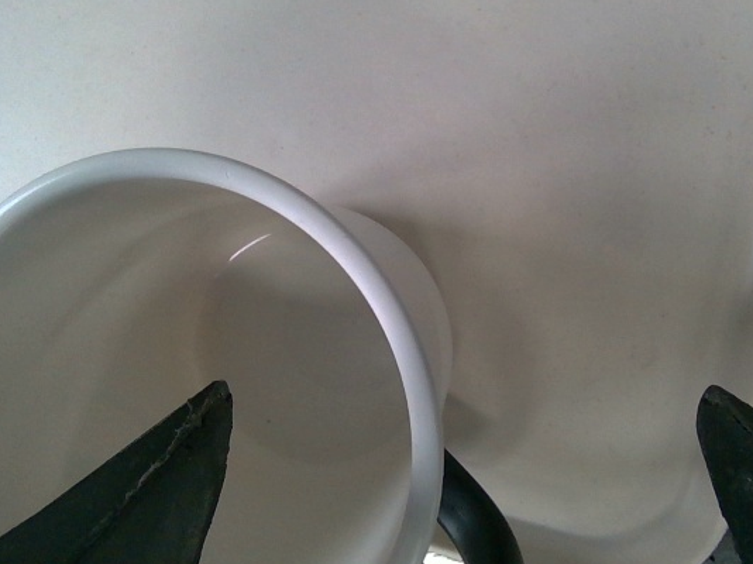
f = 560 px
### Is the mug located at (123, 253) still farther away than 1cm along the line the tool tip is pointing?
Yes

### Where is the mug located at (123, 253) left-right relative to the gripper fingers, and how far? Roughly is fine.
0.07m to the left or so.

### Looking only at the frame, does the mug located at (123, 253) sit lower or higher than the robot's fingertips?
The mug located at (123, 253) is higher in the frame.

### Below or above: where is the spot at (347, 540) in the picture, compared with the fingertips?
In the picture, the spot at (347, 540) is below the fingertips.

